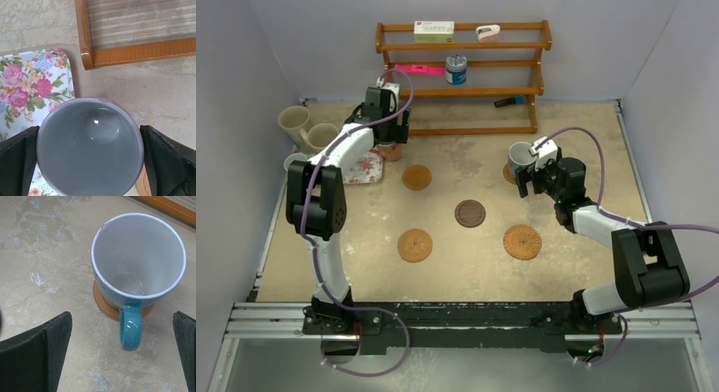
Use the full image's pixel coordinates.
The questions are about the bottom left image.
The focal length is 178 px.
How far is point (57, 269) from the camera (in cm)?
25.1
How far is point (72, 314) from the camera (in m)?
0.236
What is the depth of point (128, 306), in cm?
15.4
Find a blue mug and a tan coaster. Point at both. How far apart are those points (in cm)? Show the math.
Blue mug: at (138, 257), depth: about 21.0 cm
Tan coaster: at (105, 307), depth: about 23.7 cm
Difference in the image plane: about 7.4 cm
Depth difference = 23.7 - 21.0 = 2.7 cm
Total distance = sqrt(difference in the image plane^2 + depth difference^2) = sqrt(7.4^2 + 2.7^2) = 7.9 cm
